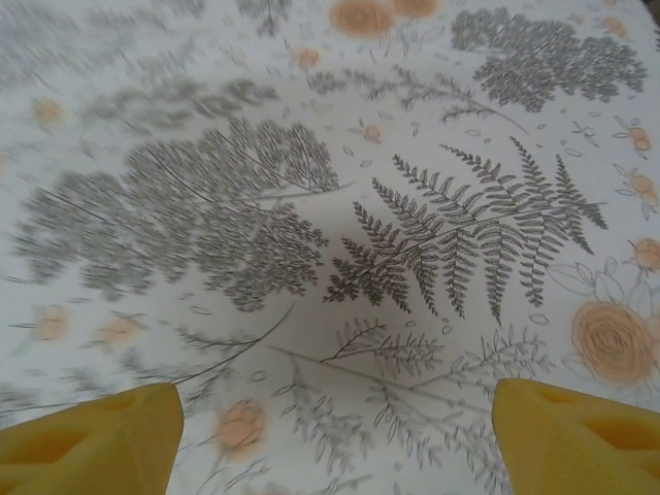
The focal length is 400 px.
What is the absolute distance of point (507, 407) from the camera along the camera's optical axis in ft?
0.288

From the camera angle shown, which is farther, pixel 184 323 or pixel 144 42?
pixel 144 42

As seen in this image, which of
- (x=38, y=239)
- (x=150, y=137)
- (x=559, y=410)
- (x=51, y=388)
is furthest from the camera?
(x=150, y=137)

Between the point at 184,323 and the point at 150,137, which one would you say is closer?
the point at 184,323

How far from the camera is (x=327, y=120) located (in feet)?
0.743

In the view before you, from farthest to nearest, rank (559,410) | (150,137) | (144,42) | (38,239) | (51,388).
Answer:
(144,42)
(150,137)
(38,239)
(51,388)
(559,410)

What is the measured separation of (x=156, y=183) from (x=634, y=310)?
0.247 metres

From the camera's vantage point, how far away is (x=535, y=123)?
0.239m

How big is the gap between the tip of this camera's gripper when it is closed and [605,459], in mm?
52

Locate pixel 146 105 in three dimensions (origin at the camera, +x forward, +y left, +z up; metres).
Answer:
(0.220, 0.102, 0.078)

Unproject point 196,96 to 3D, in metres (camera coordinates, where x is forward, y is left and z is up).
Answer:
(0.225, 0.077, 0.085)

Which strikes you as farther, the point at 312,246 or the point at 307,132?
the point at 307,132

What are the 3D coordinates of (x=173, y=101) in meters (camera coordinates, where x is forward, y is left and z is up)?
(0.223, 0.089, 0.081)

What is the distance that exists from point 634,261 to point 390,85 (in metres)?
0.165

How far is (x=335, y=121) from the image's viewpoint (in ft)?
0.744

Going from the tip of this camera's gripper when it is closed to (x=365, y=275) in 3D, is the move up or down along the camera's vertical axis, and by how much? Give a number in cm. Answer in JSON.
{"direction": "up", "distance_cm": 2.2}

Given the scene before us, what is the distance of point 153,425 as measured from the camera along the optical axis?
0.081m

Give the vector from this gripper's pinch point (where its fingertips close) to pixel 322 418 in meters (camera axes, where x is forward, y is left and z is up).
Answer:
(0.073, 0.006, -0.035)

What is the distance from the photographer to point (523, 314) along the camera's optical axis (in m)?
0.192

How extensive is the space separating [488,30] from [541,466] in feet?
0.907

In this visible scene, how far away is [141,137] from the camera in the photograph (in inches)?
8.34

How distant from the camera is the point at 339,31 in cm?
25.5

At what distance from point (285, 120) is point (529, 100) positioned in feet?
0.494

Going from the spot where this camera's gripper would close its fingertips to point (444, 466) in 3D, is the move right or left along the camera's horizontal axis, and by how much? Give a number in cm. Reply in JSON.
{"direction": "right", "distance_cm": 4.5}

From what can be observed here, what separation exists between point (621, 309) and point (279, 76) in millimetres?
221

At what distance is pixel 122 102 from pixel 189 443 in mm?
179

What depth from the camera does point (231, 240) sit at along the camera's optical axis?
194 mm
